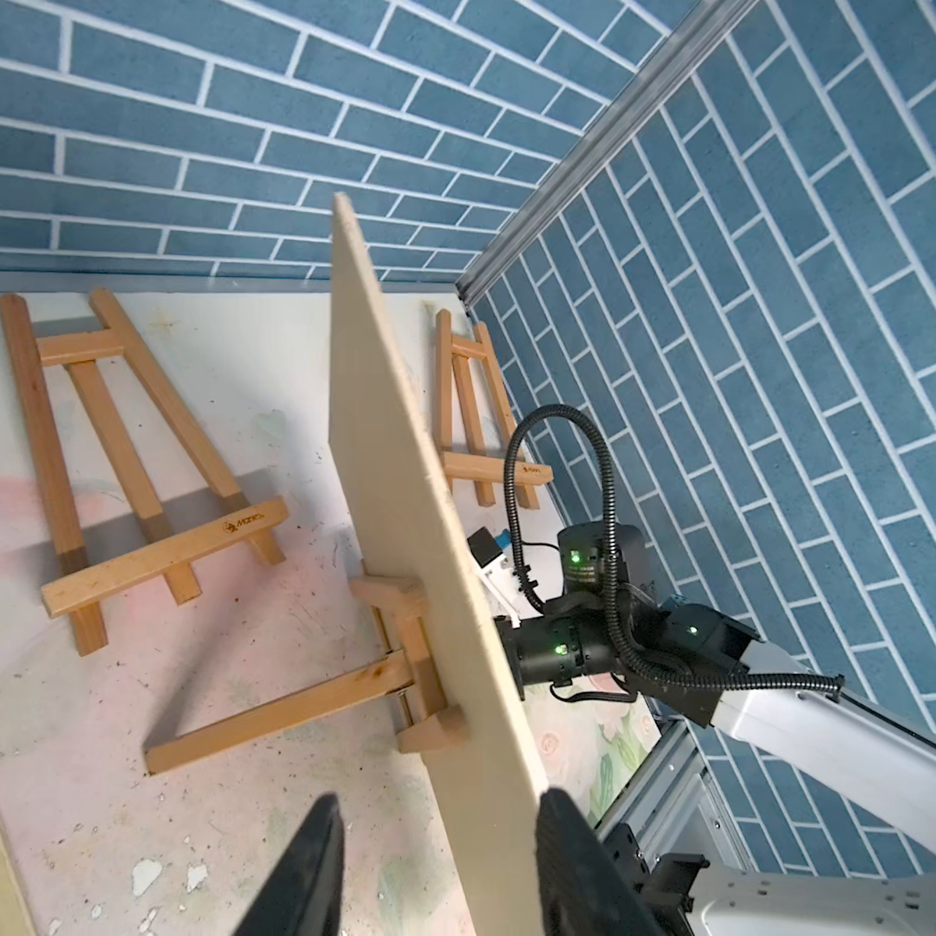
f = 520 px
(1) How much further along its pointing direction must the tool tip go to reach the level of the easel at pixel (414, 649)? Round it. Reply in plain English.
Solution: 8 in more.
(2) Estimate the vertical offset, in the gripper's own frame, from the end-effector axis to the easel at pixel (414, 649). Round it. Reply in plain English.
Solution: It's 6 in down.
